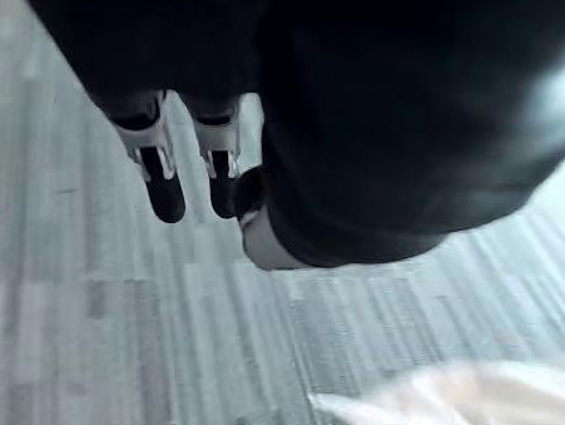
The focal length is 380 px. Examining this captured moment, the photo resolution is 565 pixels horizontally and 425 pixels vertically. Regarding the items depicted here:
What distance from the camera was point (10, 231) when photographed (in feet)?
2.031

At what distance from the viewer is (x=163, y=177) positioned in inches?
5.91

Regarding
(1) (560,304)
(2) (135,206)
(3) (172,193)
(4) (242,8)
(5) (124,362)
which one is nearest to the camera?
(4) (242,8)

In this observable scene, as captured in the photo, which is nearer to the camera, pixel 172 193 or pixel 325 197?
pixel 325 197

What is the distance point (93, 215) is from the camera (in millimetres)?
702

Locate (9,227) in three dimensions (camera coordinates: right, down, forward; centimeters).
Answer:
(-46.4, 2.6, 62.3)

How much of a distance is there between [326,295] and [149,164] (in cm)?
71.2

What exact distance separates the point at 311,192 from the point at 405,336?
852mm

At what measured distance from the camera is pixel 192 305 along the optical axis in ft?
2.169

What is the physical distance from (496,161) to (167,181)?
11.9cm

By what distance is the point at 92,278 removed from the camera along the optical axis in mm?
620

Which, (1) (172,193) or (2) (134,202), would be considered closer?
(1) (172,193)

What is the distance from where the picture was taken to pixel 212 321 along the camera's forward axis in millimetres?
657

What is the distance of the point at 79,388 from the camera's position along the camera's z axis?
0.507 meters

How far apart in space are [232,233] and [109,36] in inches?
29.33

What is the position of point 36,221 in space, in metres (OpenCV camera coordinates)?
(-0.433, 0.016, 0.650)

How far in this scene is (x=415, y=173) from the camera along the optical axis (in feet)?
0.220

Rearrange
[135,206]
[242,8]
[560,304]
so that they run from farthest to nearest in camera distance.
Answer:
[560,304] > [135,206] > [242,8]

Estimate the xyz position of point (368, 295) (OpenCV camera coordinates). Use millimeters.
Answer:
(201, 193, 866)

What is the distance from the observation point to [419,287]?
3.143ft

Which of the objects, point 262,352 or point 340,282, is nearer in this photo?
point 262,352

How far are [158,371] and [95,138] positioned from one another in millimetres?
533

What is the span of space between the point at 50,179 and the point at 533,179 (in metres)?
0.811
